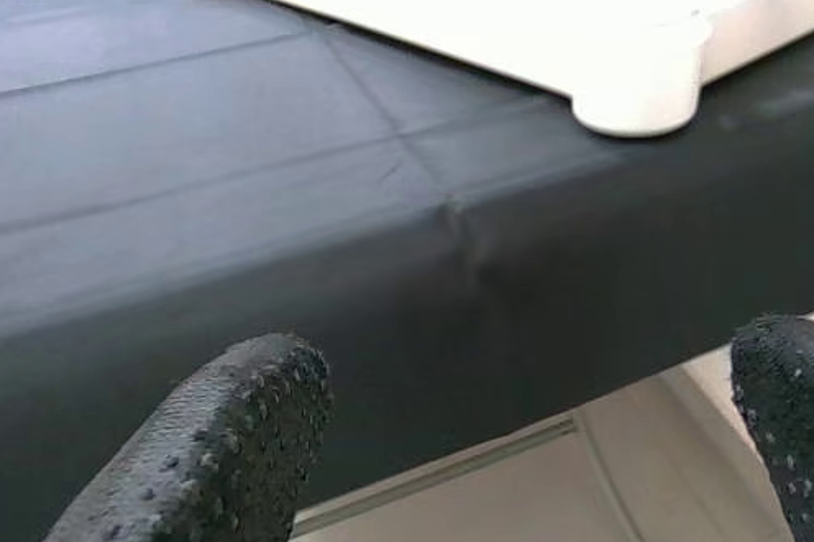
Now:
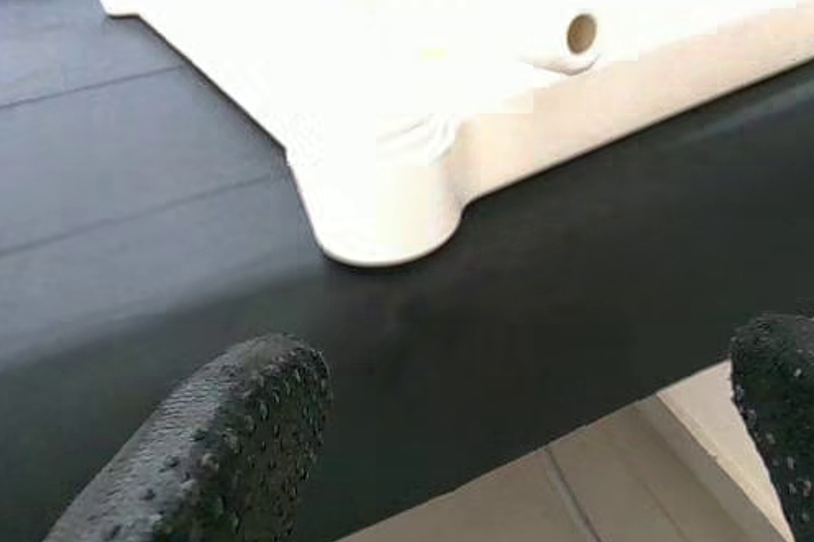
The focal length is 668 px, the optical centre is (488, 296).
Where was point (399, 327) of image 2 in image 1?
[480, 285]
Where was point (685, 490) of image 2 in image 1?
[722, 480]
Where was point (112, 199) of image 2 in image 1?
[210, 159]
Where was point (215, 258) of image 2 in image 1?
[311, 214]
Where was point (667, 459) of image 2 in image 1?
[705, 448]
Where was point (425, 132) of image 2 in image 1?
moved
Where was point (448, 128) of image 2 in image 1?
moved
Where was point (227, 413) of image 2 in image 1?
on the gripper
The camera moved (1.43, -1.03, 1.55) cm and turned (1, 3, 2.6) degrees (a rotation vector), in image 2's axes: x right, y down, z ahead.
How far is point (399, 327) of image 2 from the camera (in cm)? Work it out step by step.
Match in image 1: (480, 285)
Lens distortion: small
Corrected for the turn = (480, 285) rotated by (-1, -3, -2.6) degrees = (445, 298)
Parallax in x = 445 - 399 = 46 px
Pixels from centre = 445 - 488 = -43 px
Depth = (focal length × move right - pixels from centre × move ahead) / parallax = (668 × 1.43 - (-43) × 1.55) / 46 = (955.24 - (-66.65)) / 46 = 1021.89 / 46 = 22.2 cm
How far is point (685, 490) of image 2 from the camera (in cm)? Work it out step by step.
Match in image 1: (722, 480)
Lens distortion: small
Corrected for the turn = (722, 480) rotated by (-1, -3, -2.6) degrees = (693, 479)
Parallax in y = 479 - 490 = -11 px
Pixels from centre = 479 - 296 = 183 px
Depth = (focal length × move down - pixels from centre × move ahead) / parallax = (668 × (-1.03) - 183 × 1.55) / (-11) = (-688.04 - 283.65) / (-11) = -971.69 / (-11) = 88.3 cm
